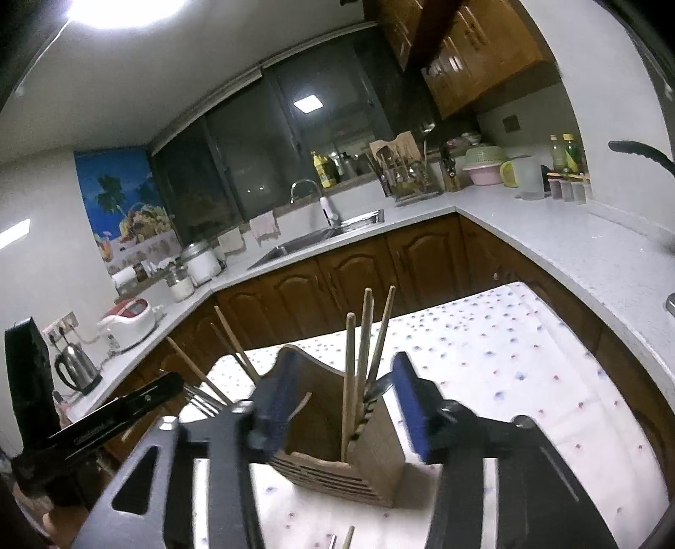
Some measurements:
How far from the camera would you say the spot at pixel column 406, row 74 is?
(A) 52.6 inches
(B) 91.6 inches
A
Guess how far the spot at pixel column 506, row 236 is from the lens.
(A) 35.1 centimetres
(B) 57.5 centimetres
B
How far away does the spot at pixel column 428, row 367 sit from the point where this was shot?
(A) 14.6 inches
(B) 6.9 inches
A
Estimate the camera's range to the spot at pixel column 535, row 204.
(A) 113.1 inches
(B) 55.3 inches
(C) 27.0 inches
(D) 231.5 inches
C
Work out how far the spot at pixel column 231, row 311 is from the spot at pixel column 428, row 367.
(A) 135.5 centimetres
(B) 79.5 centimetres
A
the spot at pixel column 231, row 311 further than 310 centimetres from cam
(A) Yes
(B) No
B
